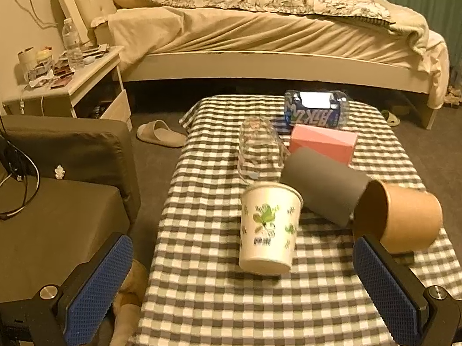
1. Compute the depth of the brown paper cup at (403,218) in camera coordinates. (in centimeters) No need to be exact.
24 centimeters
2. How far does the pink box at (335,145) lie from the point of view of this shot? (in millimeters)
364 millimeters
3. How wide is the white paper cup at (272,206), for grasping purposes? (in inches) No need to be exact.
2 inches
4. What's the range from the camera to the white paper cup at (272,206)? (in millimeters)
270 millimeters
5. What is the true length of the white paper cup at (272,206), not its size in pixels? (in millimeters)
98 millimeters
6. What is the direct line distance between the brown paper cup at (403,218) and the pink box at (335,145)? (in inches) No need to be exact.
6 inches
